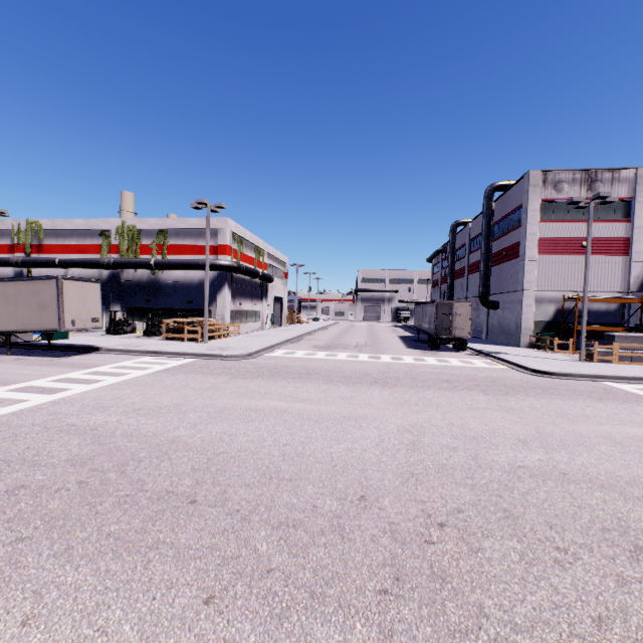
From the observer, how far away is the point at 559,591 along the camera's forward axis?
348cm

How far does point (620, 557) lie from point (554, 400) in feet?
28.7

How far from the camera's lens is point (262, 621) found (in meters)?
3.04

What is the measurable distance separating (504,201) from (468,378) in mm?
25350

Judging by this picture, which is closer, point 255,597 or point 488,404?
point 255,597

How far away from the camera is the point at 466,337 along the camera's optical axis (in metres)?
24.5

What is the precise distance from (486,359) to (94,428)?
21637mm

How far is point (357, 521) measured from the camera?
4.52 m

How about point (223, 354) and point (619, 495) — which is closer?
point (619, 495)

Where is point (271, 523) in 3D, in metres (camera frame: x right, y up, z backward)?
(-0.68, -2.78, -4.42)

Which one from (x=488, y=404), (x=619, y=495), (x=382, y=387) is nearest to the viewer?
(x=619, y=495)

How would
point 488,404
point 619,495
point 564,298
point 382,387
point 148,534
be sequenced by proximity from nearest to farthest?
point 148,534, point 619,495, point 488,404, point 382,387, point 564,298

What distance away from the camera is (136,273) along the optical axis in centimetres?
3142

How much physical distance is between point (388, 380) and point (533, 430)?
6181 mm

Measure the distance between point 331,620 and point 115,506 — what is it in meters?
3.49

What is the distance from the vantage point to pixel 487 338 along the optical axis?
3531cm

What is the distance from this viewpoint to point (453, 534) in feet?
14.2

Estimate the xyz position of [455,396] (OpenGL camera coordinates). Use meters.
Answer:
(4.84, -2.70, -11.59)

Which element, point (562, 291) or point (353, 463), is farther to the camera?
point (562, 291)

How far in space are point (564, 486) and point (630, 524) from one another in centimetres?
101

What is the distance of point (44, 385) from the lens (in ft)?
37.1

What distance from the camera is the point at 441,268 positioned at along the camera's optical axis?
2312 inches

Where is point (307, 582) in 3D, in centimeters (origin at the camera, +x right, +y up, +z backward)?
(-15, -283, -349)
